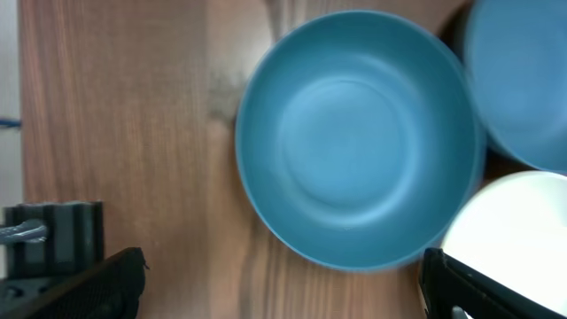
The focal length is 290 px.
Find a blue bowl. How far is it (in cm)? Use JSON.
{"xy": [361, 137], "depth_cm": 26.9}
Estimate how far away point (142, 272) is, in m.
0.10
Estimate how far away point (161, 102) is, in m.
0.24
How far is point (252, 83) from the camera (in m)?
0.22
